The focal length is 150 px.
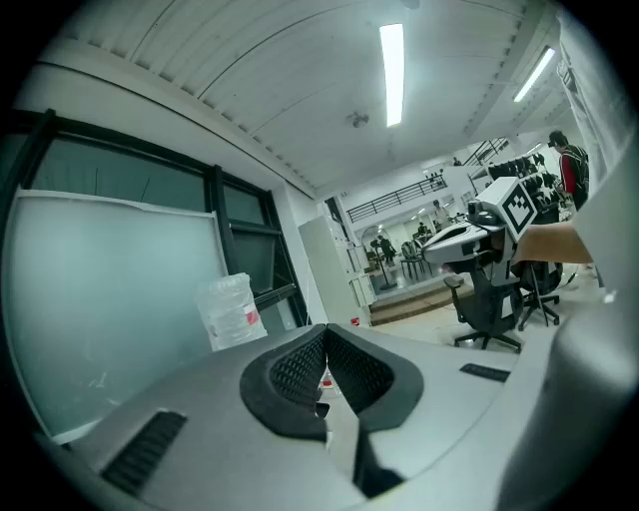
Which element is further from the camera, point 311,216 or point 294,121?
point 311,216

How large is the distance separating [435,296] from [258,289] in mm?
2601

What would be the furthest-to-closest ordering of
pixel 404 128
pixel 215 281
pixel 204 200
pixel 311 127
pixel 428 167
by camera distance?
pixel 428 167 > pixel 404 128 > pixel 311 127 > pixel 204 200 > pixel 215 281

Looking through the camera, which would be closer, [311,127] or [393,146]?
[311,127]

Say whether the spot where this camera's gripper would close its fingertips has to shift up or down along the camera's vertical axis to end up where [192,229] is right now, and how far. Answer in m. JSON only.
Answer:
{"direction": "up", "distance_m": 0.244}

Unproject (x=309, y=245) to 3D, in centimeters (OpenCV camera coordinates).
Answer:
(-15.9, -9.9, 195.1)

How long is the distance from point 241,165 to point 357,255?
84.81 inches

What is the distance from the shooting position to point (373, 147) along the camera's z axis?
7.087ft

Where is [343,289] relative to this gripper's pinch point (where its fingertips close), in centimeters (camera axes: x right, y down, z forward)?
(27.2, 40.9, 170.8)

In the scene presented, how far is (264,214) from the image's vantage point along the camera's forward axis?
2.10 metres

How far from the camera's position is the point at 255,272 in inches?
65.87

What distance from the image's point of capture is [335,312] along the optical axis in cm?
186.1

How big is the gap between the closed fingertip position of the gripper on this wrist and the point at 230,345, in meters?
0.71

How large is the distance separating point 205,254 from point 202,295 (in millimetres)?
690

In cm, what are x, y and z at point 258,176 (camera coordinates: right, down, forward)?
(-80.9, -98.2, 173.1)

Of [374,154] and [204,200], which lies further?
[374,154]

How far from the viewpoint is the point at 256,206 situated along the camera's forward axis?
2.00m

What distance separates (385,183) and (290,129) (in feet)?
20.66

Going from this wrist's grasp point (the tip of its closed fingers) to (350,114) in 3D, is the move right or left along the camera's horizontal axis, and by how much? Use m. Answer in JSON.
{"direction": "right", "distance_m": 0.354}

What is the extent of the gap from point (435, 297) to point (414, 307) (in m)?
0.39

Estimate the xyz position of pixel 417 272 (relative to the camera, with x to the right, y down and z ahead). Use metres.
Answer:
(2.185, 0.463, 3.063)

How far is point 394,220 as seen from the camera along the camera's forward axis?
6.32 meters

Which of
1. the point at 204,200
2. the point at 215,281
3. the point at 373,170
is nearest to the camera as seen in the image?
the point at 215,281

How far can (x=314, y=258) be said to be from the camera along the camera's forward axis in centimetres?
193.5

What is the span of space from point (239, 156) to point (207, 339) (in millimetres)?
1713

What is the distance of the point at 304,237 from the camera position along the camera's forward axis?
197.2cm

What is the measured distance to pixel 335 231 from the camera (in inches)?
82.25
